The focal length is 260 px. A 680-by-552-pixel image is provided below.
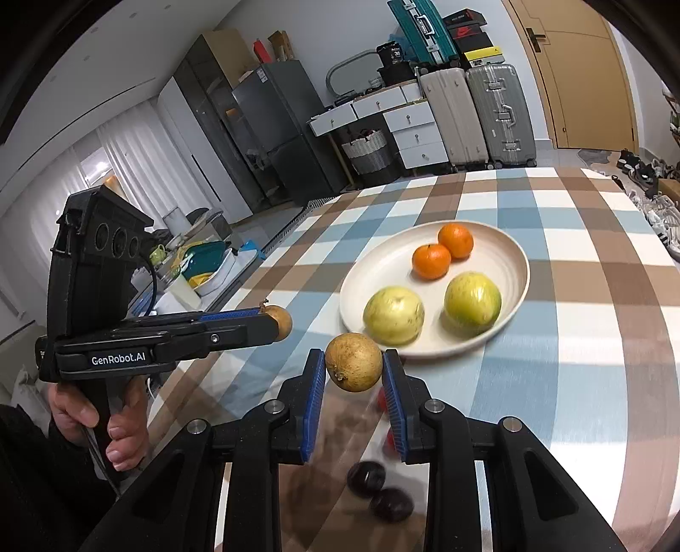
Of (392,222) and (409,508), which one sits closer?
(409,508)

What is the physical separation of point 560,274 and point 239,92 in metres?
2.684

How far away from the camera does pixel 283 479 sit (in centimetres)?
17.1

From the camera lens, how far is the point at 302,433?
0.228ft

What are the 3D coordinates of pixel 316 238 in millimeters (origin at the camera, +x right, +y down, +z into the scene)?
(-69, -110, 501)

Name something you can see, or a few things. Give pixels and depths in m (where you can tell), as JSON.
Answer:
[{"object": "bench", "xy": [595, 339]}, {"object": "plate", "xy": [522, 254], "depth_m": 0.210}]

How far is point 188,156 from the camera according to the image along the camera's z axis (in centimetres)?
265.4

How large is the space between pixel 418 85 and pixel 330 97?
1.033m

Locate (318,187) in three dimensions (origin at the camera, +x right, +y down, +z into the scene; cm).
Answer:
(-31.0, -98.1, 225.2)

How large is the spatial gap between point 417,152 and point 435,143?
0.515 ft

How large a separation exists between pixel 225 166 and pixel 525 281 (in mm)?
3336

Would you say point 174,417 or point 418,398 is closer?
point 418,398

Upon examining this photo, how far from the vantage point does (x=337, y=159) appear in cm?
214.8

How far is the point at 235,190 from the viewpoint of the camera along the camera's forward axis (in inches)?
113.75

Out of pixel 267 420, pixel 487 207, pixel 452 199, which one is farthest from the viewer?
pixel 452 199

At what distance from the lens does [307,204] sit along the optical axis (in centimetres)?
238.2

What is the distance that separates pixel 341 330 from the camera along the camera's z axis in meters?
0.280

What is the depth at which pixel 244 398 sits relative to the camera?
10.14 inches
